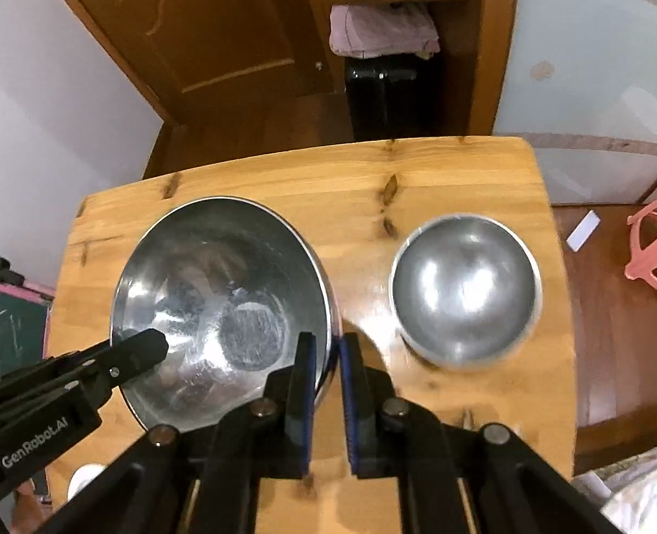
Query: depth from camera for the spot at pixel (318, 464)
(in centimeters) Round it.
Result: About 25 cm
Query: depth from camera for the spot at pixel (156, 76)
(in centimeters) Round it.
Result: About 114 cm
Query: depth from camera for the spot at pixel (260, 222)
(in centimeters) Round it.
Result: About 15 cm
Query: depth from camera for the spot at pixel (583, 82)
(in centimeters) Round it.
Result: About 44 cm
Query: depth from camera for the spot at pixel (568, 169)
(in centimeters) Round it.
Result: About 73 cm
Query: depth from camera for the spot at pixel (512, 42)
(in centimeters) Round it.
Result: About 41 cm
